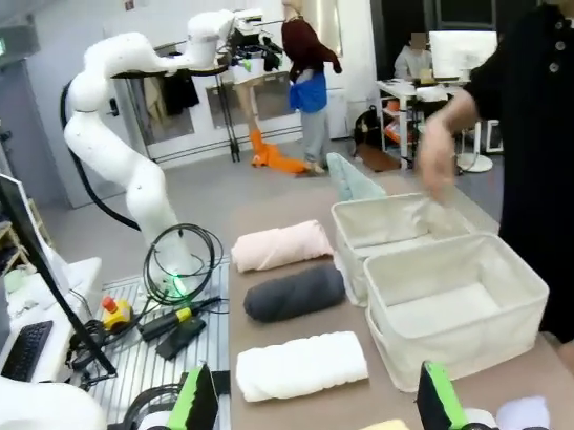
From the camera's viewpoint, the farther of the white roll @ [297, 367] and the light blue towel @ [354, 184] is the light blue towel.
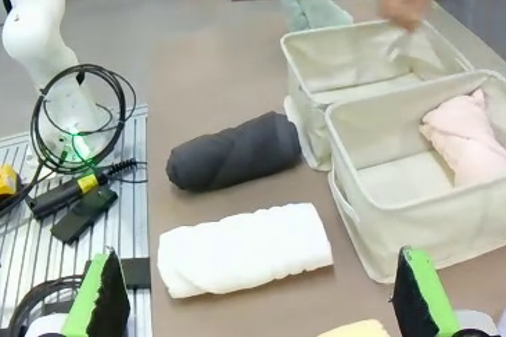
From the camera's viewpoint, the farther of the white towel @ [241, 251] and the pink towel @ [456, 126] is the pink towel.
